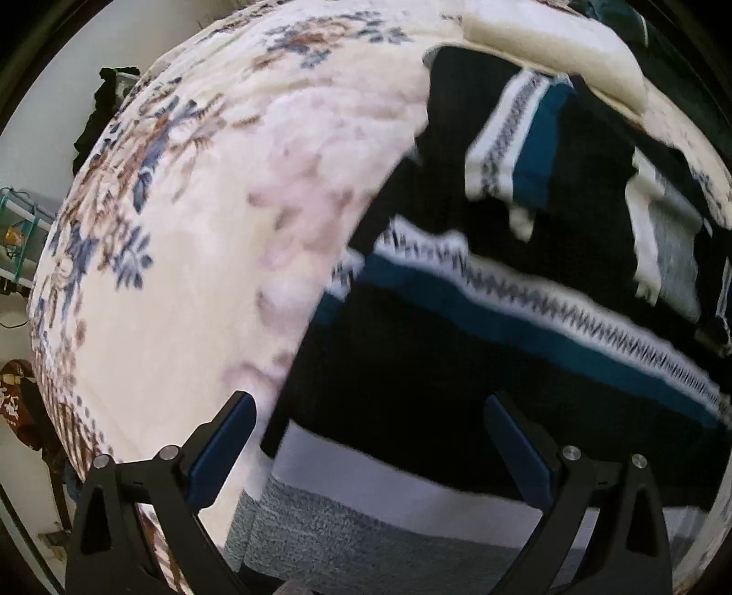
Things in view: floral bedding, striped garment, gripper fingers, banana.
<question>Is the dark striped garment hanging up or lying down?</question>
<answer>It is lying down on the floral fabric.</answer>
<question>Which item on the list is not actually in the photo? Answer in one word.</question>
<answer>Banana</answer>
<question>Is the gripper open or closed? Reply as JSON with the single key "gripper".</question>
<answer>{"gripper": "open"}</answer>
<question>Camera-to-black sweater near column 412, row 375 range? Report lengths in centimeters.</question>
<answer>13.0</answer>
